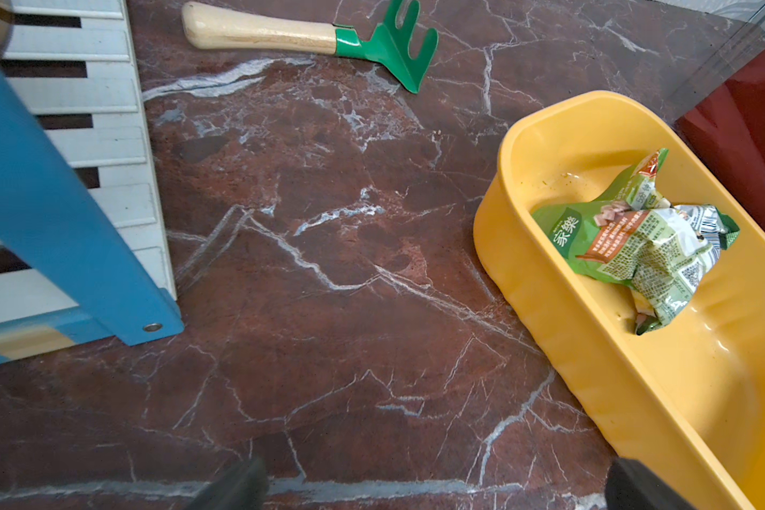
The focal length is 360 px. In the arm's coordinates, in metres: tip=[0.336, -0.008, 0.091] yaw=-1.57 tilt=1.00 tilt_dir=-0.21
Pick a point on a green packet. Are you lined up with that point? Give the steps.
Green packet: pixel (649, 244)
Going straight down, the gripper lands at: (379, 481)
Gap right in the image ~ 0.142 m
Gap up in the image ~ 0.114 m
Image right, in the arm's axes = (cos(yaw), sin(yaw)) = (cos(-1.57), sin(-1.57)) = (0.001, -1.000)
Image up, in the arm's axes = (-sin(yaw), cos(yaw)) = (1.000, 0.001)
Move = gap right * image right + gap up * image up = 0.142 * (0.001, -1.000) + 0.114 * (1.000, 0.001) = (0.114, -0.142) m
New position = tip + move = (0.336, -0.008) + (0.114, -0.142) = (0.450, -0.150) m
Distance to move = sqrt(0.114**2 + (-0.142)**2) = 0.182 m
Lined up (within 0.02 m)? 0.182 >= 0.02, so no
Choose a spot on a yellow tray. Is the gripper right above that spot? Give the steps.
Yellow tray: pixel (742, 398)
Going straight down, the gripper lands at: (379, 481)
Gap right in the image ~ 0.253 m
Gap up in the image ~ 0.047 m
Image right, in the arm's axes = (cos(yaw), sin(yaw)) = (cos(-1.57), sin(-1.57)) = (0.001, -1.000)
Image up, in the arm's axes = (-sin(yaw), cos(yaw)) = (1.000, 0.001)
Move = gap right * image right + gap up * image up = 0.253 * (0.001, -1.000) + 0.047 * (1.000, 0.001) = (0.047, -0.253) m
New position = tip + move = (0.336, -0.008) + (0.047, -0.253) = (0.383, -0.261) m
Distance to move = sqrt(0.047**2 + (-0.253)**2) = 0.257 m
Lined up (within 0.02 m)? 0.257 >= 0.02, so no
